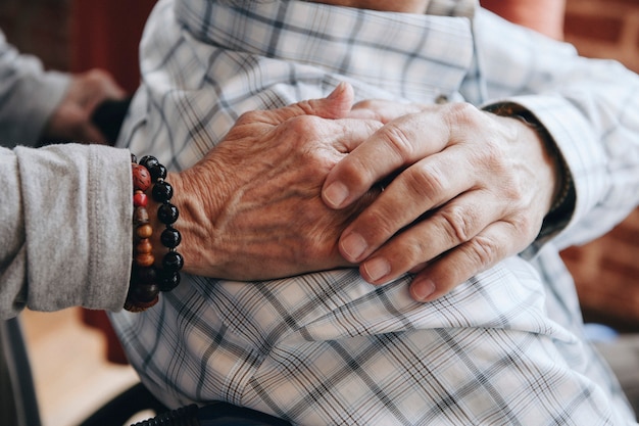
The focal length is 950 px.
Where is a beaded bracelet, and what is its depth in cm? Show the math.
Pixel: (143, 234)
Endpoints: (151, 156), (151, 305)
Size in pixels = 305 - 156 = 149 px
True size ≈ 7.2 cm
Distance = focal length · true size / size in pixels = 950 · 7.2 / 149 = 45.9 cm
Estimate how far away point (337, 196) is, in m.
0.467
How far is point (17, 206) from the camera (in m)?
0.433
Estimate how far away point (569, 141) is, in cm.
57.7
